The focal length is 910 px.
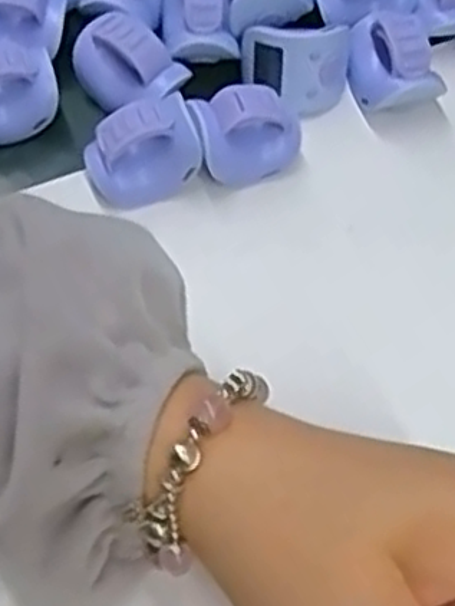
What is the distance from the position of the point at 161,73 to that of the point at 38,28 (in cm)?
5.2

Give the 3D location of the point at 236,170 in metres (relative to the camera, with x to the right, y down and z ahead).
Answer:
(0.003, -0.048, 0.333)

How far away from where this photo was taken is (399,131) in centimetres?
34.8

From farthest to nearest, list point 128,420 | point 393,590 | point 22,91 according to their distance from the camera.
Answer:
point 22,91, point 128,420, point 393,590

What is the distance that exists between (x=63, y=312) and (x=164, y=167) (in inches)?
4.26

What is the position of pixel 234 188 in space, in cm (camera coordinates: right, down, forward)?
(0.2, -4.2, 33.6)

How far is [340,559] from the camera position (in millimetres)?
201

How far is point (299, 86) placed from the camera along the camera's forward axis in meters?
0.343

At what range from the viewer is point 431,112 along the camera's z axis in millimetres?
354

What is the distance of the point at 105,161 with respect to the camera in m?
0.316

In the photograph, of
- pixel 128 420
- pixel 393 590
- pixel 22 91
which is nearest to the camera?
pixel 393 590

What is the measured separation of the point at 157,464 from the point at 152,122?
13.3 cm

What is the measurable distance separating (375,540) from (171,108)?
17.2cm

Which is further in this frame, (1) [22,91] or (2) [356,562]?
(1) [22,91]

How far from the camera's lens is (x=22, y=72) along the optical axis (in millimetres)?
328

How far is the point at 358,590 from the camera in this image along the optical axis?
0.655 ft

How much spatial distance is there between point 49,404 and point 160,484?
0.035m

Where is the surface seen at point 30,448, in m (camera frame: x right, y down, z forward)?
(-0.047, 0.035, 0.214)

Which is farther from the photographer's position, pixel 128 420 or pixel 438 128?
pixel 438 128

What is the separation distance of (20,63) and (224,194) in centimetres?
8.6

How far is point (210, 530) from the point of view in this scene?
217mm

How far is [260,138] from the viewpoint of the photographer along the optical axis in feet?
1.088

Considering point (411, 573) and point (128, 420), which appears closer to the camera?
point (411, 573)
